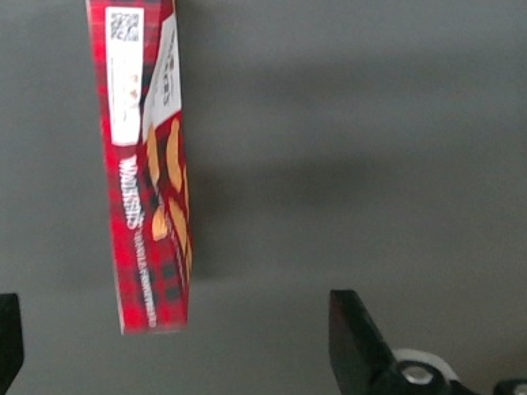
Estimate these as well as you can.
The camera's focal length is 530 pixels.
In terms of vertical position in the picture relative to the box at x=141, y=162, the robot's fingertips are further down.
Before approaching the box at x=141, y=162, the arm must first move 1.0 inches left and 0.4 inches up.
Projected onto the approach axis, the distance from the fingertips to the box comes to 5.5 inches.
